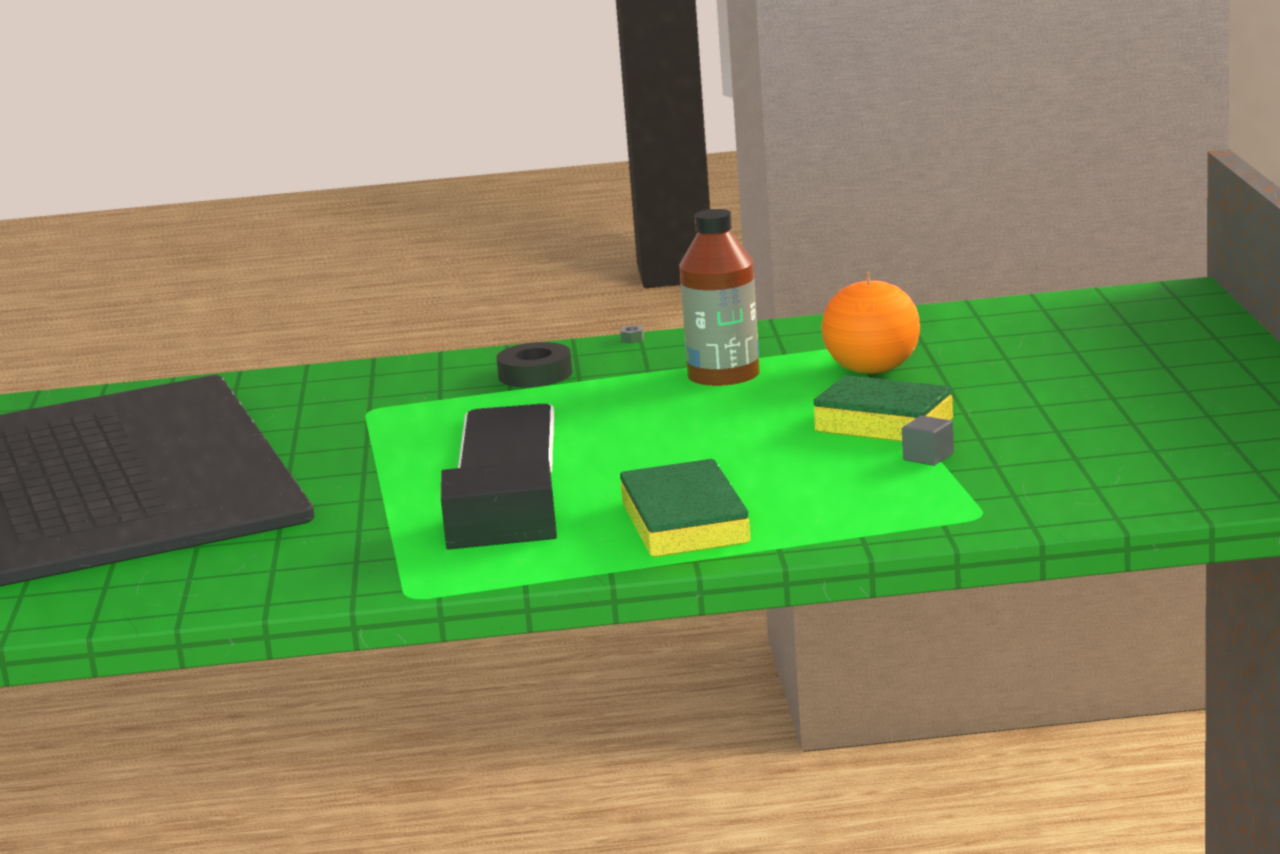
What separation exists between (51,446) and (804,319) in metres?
0.668

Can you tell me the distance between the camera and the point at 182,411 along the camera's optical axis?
204.0cm

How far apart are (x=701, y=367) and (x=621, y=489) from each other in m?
0.263

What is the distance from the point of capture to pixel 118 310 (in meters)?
5.559

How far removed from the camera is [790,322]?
2177 mm

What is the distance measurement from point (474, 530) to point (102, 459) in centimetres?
37.4

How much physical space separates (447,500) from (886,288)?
0.468 m

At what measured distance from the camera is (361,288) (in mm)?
5574

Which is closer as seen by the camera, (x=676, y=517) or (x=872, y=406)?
(x=676, y=517)

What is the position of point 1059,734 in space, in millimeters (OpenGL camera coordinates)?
(571, -419, -3313)

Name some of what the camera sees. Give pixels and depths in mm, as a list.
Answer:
- cube (927, 440): 1819 mm
- block (497, 504): 1734 mm

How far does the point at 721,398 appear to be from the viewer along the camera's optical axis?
200.1 cm

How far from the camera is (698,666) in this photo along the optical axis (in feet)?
11.798

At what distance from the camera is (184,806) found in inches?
130.44

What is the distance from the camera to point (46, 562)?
1752 mm

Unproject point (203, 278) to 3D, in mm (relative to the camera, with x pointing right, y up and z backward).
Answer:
(-1033, 351, -5754)

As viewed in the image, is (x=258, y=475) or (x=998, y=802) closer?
(x=258, y=475)

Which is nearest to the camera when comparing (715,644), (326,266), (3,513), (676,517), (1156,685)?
(676,517)
